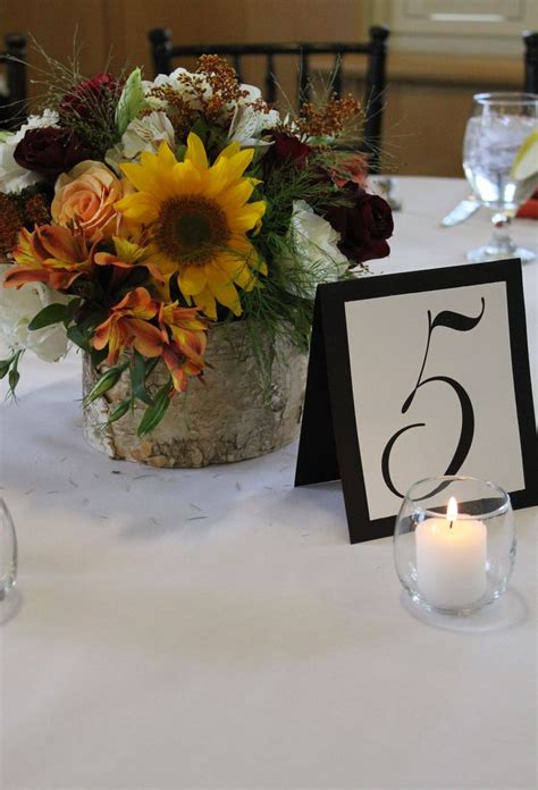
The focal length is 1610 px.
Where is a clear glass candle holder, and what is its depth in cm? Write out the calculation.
Position in the image: (454, 543)
Edges: (451, 613), (457, 476)
Apparent span = sqrt((457 - 451)^2 + (613 - 476)^2) = 137 px
Real span ≈ 7.8 cm
Distance from the camera = focal length * real span / apparent span = 1610 * 7.8 / 137 = 91.7 cm
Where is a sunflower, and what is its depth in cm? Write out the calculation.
Position in the image: (198, 221)
Edges: (166, 144), (236, 314)
Apparent span = sqrt((236 - 166)^2 + (314 - 144)^2) = 184 px
Real span ≈ 11.5 cm
Distance from the camera = focal length * real span / apparent span = 1610 * 11.5 / 184 = 100.6 cm
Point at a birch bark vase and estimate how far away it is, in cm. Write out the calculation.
Position in the image: (208, 408)
Edges: (87, 439), (305, 378)
Apparent span = sqrt((305 - 87)^2 + (439 - 378)^2) = 226 px
Real span ≈ 15.2 cm
Distance from the camera = focal length * real span / apparent span = 1610 * 15.2 / 226 = 108.3 cm
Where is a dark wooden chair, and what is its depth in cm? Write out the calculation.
Position in the image: (303, 69)
Edges: (149, 38), (385, 87)
Apparent span = sqrt((385 - 149)^2 + (87 - 38)^2) = 241 px
Real span ≈ 33.3 cm
Distance from the camera = focal length * real span / apparent span = 1610 * 33.3 / 241 = 222.5 cm
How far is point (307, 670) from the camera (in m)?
0.870
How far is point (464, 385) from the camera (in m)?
1.034
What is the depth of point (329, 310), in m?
0.995
